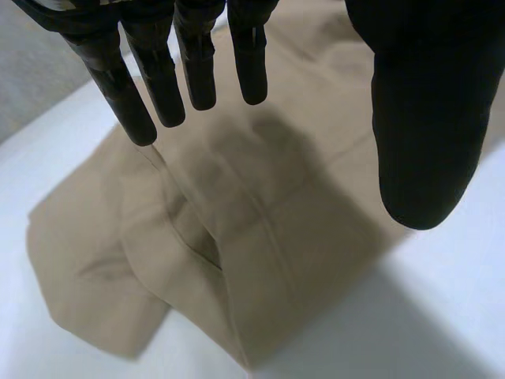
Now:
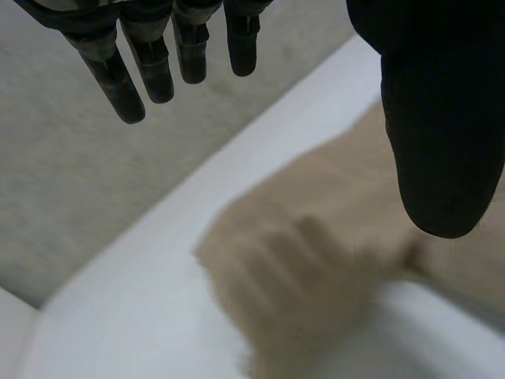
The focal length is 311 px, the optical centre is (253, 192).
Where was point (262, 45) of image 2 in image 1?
out of view
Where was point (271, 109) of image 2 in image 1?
out of view
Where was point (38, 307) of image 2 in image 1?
out of view
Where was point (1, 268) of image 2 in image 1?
out of view
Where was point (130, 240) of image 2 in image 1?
[78, 97]
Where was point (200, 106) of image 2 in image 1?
out of view
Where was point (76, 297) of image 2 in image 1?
[24, 142]
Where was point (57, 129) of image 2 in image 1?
out of view
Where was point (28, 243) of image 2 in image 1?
out of view
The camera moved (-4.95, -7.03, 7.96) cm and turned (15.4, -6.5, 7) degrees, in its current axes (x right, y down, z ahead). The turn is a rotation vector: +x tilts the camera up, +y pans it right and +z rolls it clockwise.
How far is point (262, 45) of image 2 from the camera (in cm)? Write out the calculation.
Same point in image 1: out of view, so can't triangulate
Depth by eye ≈ 69.1 cm
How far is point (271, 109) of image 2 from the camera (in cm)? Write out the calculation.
Same point in image 1: out of view, so can't triangulate
Depth by eye ≈ 71.2 cm
